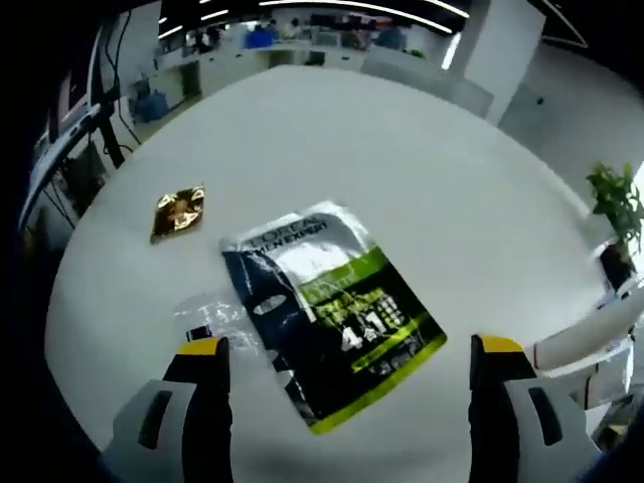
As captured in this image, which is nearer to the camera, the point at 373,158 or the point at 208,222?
the point at 208,222

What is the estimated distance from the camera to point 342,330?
136 millimetres

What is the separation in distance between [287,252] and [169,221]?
5.19 inches

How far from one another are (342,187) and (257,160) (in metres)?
0.11

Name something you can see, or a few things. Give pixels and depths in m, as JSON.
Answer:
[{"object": "dark-and-green sachet", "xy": [332, 307], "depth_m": 0.143}]

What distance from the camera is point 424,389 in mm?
120

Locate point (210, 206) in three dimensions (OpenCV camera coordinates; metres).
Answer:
(-0.129, -0.040, 0.176)

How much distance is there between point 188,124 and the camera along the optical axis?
0.874ft

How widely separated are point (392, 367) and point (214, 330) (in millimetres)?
125

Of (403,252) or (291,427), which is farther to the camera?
(403,252)

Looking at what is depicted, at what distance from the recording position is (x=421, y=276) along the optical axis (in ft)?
0.57

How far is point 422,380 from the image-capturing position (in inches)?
4.87

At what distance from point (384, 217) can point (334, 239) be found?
59mm

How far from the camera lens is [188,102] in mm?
1922

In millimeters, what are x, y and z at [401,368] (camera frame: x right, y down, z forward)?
(41, 84, 127)

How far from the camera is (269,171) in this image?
0.21 m

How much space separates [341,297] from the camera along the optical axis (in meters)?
0.15

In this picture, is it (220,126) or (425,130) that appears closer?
(220,126)
